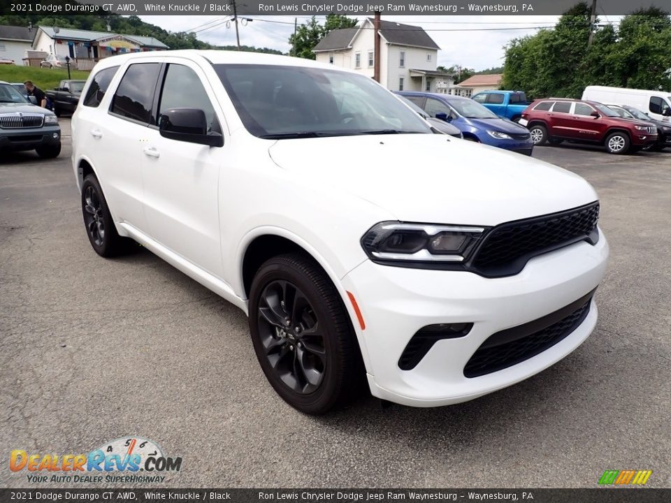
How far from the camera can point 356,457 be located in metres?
2.20

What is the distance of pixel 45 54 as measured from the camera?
208 feet

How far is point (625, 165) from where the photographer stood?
1272 cm

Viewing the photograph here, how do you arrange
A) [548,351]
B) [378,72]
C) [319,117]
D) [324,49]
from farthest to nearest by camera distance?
[324,49] → [378,72] → [319,117] → [548,351]

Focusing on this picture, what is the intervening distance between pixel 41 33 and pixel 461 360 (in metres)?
86.9

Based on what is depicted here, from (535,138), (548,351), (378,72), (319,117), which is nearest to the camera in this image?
(548,351)

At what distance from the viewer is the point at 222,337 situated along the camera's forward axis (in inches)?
128

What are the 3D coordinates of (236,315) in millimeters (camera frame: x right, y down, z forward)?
(-719, 465, 3574)

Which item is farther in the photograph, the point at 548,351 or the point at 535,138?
the point at 535,138

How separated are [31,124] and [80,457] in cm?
1071

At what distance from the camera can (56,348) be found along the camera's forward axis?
308cm

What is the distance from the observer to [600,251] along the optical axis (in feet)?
8.23

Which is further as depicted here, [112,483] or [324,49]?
[324,49]

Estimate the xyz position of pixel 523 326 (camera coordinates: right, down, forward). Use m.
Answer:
(0.80, 0.32, 2.09)

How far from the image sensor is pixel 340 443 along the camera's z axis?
228 centimetres

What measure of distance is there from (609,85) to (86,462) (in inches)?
1321

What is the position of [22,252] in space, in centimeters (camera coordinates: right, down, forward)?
(-314, 1, 492)

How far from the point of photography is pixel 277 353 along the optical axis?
258 centimetres

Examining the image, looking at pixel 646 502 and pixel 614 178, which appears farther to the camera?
pixel 614 178

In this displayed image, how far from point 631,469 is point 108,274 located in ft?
13.3

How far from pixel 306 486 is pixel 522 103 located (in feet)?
74.5

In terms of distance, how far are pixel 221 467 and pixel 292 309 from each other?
76 cm

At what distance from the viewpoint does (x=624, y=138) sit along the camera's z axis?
49.3 feet
